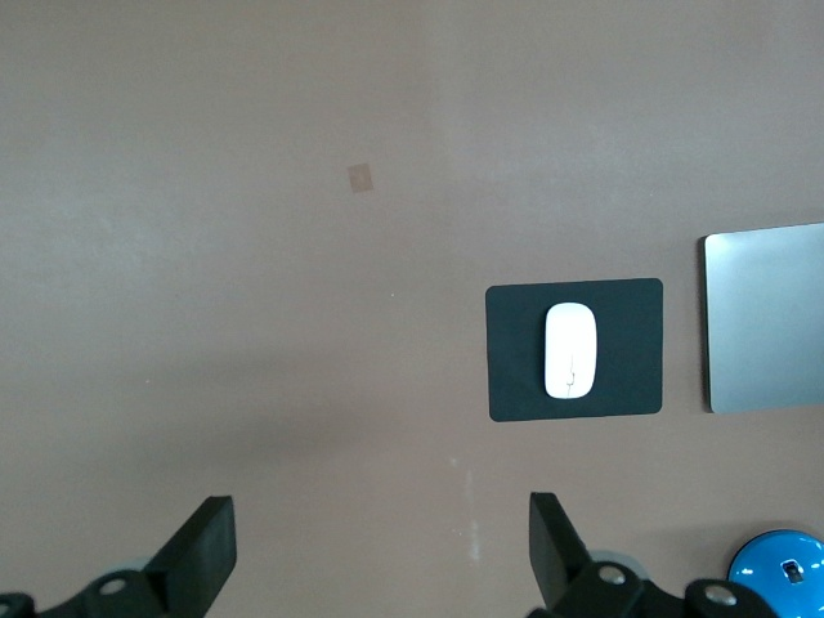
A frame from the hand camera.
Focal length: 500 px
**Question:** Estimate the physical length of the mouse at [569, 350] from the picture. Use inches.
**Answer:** 4.4 inches.

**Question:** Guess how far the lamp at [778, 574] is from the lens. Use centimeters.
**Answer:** 59.7 centimeters.

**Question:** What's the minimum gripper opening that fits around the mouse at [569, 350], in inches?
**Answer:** 2.4 inches.

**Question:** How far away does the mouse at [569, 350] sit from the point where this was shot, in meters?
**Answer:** 0.570 meters.

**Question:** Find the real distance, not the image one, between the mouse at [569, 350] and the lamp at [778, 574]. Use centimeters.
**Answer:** 37.8 centimeters.

